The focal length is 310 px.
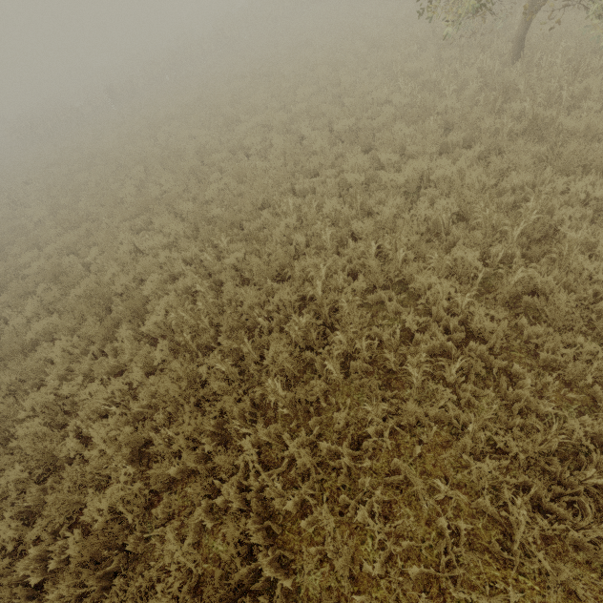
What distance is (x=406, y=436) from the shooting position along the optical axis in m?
4.03

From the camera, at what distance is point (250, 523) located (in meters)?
3.66

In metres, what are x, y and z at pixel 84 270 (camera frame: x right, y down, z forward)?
(-6.63, -0.95, 9.33)

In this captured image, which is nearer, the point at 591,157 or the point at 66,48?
the point at 591,157

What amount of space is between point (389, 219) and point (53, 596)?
7.75 meters

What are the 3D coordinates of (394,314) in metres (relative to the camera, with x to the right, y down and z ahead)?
(1.60, 0.22, 5.25)

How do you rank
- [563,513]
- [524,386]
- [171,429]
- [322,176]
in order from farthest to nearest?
1. [322,176]
2. [171,429]
3. [524,386]
4. [563,513]

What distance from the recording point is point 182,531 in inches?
164

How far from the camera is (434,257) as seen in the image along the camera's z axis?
499cm

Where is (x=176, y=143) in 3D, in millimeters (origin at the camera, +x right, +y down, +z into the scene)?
(-5668, -7193, 13930)

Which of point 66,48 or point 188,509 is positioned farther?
point 66,48

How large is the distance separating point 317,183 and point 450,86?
4.67m

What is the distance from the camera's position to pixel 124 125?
1861 cm

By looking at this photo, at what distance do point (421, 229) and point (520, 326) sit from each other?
7.64 ft

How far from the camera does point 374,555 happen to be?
340cm

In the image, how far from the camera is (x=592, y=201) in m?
5.13

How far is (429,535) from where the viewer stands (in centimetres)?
336

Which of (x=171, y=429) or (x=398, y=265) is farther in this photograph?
(x=398, y=265)

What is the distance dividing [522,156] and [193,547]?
8.59m

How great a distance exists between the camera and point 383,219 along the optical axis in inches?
239

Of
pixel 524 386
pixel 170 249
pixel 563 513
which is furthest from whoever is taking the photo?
pixel 170 249

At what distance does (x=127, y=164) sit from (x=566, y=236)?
15.6 metres

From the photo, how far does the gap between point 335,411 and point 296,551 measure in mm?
1720
